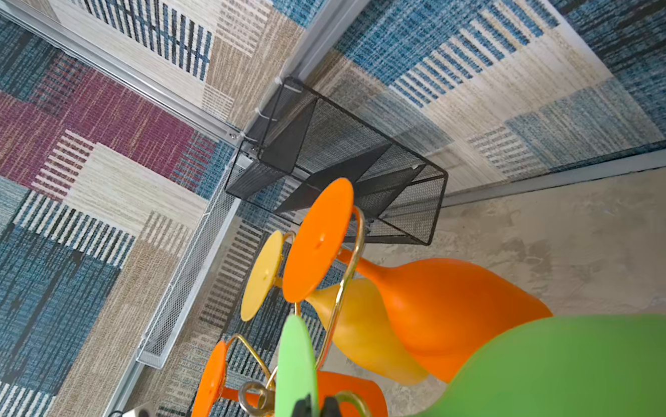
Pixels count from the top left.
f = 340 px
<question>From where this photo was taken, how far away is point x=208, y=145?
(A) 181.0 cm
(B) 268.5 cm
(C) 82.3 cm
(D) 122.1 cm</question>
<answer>(C)</answer>
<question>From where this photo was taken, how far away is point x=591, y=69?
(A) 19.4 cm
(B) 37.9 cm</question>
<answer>(B)</answer>
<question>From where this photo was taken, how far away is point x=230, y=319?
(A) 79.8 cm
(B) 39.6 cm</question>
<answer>(A)</answer>
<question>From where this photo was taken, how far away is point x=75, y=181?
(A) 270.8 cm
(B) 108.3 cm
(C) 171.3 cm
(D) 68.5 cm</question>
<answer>(D)</answer>
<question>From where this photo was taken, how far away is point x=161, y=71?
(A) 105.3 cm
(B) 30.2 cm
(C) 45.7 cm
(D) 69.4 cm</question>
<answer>(D)</answer>
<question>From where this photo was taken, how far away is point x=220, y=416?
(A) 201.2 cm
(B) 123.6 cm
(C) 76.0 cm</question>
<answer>(C)</answer>
